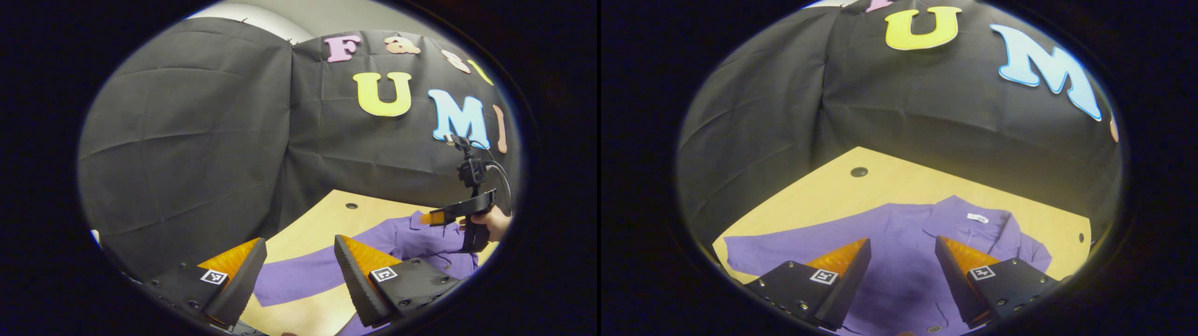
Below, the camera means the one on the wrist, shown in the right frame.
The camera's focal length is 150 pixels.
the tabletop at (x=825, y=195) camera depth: 0.34 metres.
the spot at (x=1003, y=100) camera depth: 0.28 metres.
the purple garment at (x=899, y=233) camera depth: 0.26 metres.
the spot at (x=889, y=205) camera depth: 0.32 metres.
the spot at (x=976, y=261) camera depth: 0.08 metres.
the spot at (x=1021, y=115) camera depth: 0.26 metres.
